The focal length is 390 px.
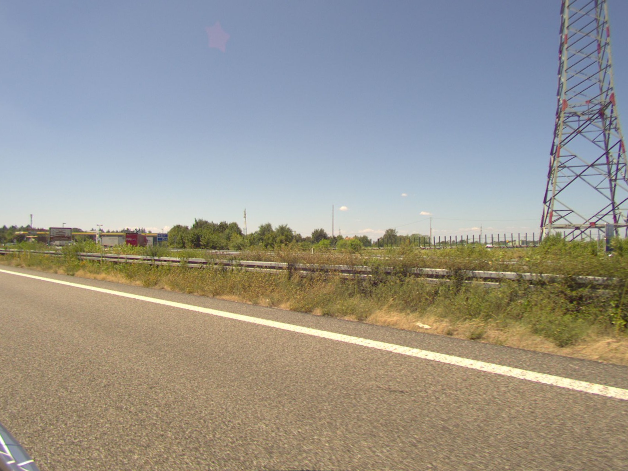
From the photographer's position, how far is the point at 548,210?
50910mm

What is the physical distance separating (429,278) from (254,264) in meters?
5.37

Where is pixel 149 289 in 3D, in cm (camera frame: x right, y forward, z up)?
(-488, 1147, -154)

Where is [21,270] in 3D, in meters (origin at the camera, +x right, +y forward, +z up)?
(-15.20, 19.94, -1.75)

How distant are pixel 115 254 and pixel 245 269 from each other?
31.2ft

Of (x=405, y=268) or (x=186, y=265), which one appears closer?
(x=405, y=268)

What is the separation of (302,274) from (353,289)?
192 centimetres

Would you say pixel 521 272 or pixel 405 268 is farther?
pixel 405 268

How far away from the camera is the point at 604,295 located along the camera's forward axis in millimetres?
6116

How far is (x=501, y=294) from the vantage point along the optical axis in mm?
6437

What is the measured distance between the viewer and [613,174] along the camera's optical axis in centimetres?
4680

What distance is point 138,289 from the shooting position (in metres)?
11.4

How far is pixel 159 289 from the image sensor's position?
11.5 meters

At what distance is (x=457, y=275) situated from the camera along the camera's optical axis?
744 cm

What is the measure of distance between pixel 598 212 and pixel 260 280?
59122 mm

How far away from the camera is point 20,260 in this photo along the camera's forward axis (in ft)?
83.0

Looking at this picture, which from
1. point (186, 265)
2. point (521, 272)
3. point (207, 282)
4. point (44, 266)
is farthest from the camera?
point (44, 266)

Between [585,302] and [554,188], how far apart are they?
1997 inches

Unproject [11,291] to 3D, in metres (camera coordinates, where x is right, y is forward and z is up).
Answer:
(-8.94, 11.36, -1.62)

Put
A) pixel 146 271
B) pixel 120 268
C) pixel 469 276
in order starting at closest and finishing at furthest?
pixel 469 276 → pixel 146 271 → pixel 120 268

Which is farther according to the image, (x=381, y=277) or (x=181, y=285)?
(x=181, y=285)

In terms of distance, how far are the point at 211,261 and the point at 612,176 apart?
171ft

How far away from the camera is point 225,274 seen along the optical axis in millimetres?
11851
